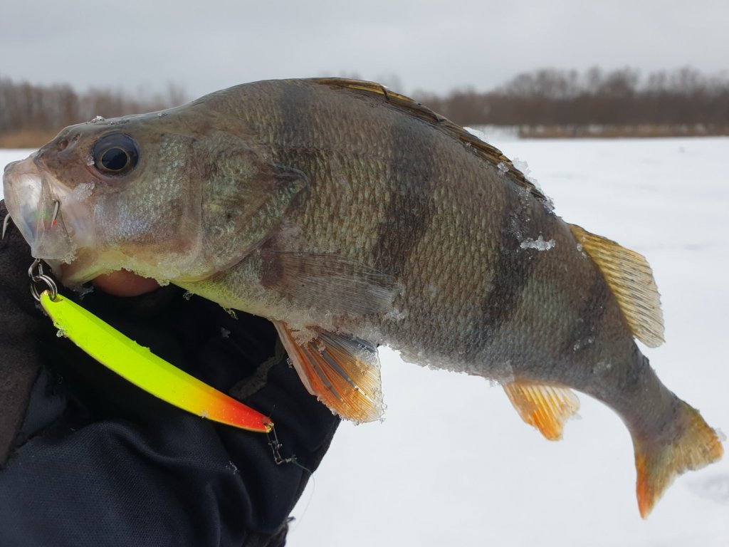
Before I go further, how long is the fishing lure at (x=140, y=360)? Measure in mm. Answer: 72
What's the distance to the fishing lure at (x=140, y=360) from the camera position? Measure in mm. Answer: 177
